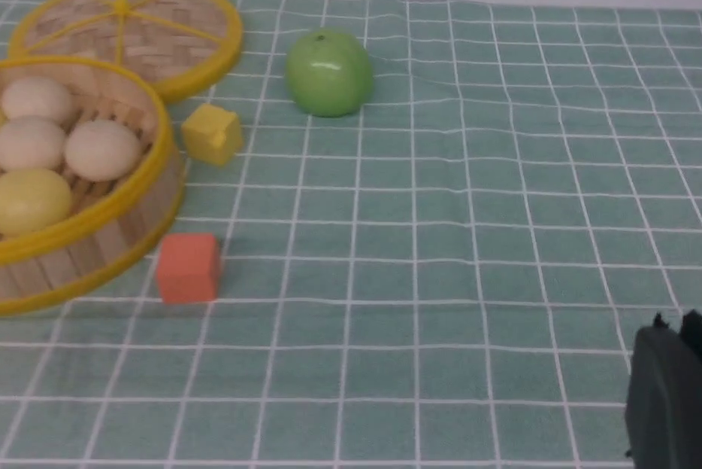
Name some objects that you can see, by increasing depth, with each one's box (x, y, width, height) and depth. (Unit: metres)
red cube: [156, 233, 65, 70], 0.460 m
white egg: [65, 120, 76, 61], 0.508 m
yellow cube: [181, 104, 63, 62], 0.565 m

